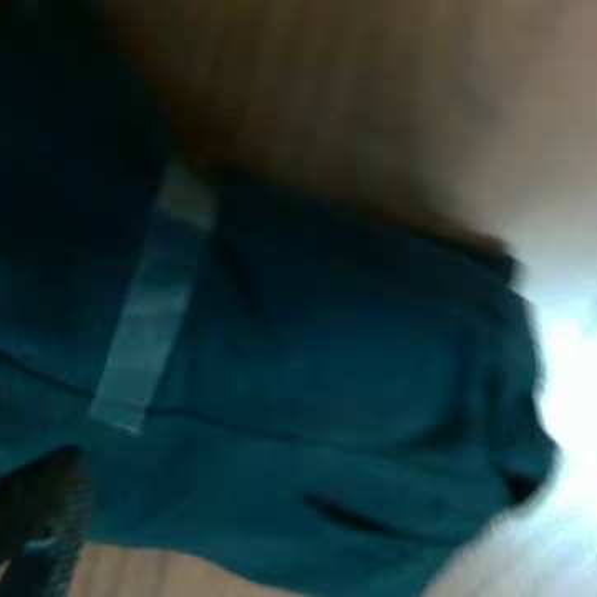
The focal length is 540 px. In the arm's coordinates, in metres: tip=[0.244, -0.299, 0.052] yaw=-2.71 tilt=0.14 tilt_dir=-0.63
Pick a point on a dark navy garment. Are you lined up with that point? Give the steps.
Dark navy garment: at (335, 446)
Going straight down, the gripper lands at: (360, 408)
Gap right in the image ≈ -0.005 m
Gap up in the image ≈ -0.012 m
Image right, in the arm's axes = (cos(yaw), sin(yaw)) = (cos(-2.71), sin(-2.71)) = (-0.908, -0.418)
Image up, in the arm's axes = (-sin(yaw), cos(yaw)) = (0.418, -0.908)
Move = gap right × image right + gap up × image up = -0.005 × (-0.908, -0.418) + (-0.012) × (0.418, -0.908) = (0.000, 0.013) m
New position = tip + move = (0.244, -0.299) + (0.000, 0.013) = (0.244, -0.286) m
Distance to move = √(0.000² + 0.013²) = 0.013 m
Lined up (within 0.02 m)? 0.013 < 0.02, so yes
